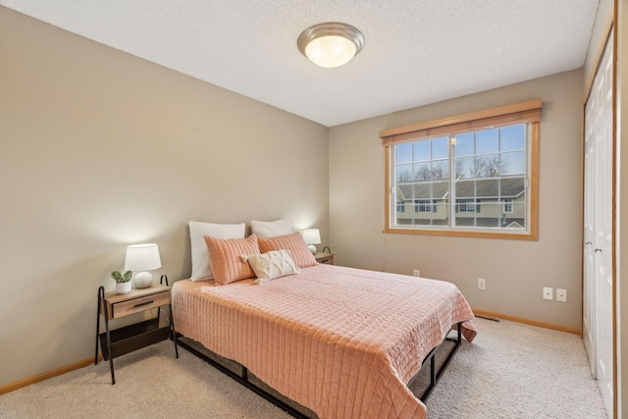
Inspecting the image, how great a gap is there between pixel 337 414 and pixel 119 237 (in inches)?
85.9

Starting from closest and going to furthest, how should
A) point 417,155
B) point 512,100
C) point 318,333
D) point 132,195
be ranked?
point 318,333, point 132,195, point 512,100, point 417,155

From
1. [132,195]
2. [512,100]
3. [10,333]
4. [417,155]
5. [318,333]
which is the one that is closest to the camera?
[318,333]

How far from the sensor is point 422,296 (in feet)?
7.05

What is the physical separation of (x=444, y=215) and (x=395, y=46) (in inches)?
84.5

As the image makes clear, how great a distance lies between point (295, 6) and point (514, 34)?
168cm

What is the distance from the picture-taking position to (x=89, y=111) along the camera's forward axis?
2287 mm

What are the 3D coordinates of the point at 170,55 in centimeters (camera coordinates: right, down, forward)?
(-126, -135, 251)

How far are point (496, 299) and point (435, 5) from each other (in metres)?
2.95

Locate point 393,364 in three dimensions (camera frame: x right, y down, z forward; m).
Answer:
(0.39, 0.76, 1.41)

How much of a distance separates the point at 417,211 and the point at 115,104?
352cm

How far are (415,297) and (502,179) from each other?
2010 millimetres

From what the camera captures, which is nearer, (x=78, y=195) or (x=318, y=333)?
(x=318, y=333)

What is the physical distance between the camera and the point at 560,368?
2.17 m

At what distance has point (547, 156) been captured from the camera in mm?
2904

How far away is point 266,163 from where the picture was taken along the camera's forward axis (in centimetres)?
368

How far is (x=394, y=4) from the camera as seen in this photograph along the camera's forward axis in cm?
187

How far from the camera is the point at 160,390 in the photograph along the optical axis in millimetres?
1960

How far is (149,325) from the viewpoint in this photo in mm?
2598

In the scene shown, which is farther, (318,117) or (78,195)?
(318,117)

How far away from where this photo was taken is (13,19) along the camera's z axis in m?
1.96

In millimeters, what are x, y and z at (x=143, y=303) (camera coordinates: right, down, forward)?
(-1337, 740, 2256)

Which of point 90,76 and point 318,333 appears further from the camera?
point 90,76
